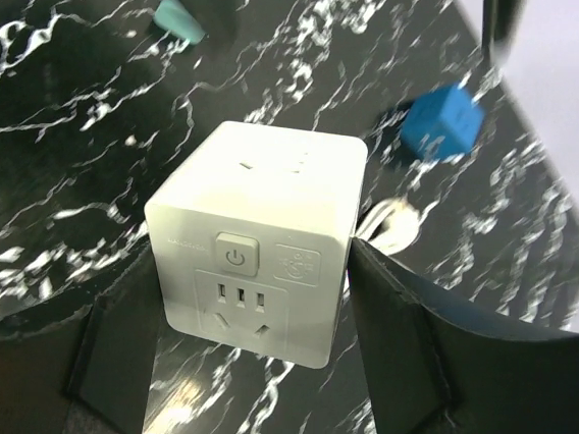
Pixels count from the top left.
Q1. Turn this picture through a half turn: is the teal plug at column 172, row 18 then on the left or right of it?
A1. right

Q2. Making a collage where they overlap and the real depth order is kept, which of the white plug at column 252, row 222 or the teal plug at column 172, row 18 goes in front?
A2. the white plug

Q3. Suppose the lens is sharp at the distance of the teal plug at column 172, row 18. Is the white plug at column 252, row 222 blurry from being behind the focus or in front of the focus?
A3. in front of the focus

